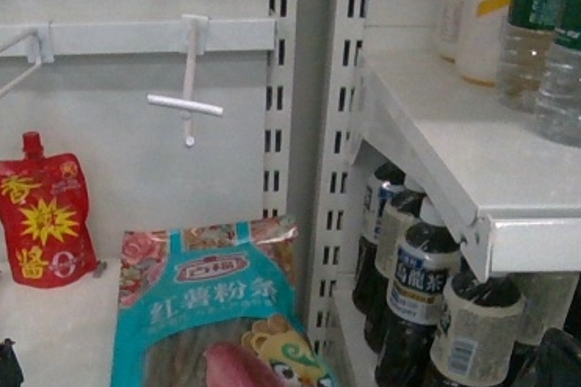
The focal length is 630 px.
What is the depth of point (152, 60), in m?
0.638
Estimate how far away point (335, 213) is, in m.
0.748
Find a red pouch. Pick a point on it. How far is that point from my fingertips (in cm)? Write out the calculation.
Where the fingertips would meet: pixel (270, 370), depth ≈ 10.0 cm
Red pouch: pixel (41, 195), depth ≈ 65.5 cm
Forward = object depth − fingertip depth = 65.5 − 10.0 = 55.5 cm
Right of the fingertips ≈ -19.0 cm
Down from the fingertips ≈ -5.7 cm
Straight-line distance = √(forward² + right² + down²) = √(55.5² + (-19.0)² + (-5.7)²) = 58.9 cm
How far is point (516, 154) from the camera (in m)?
0.404
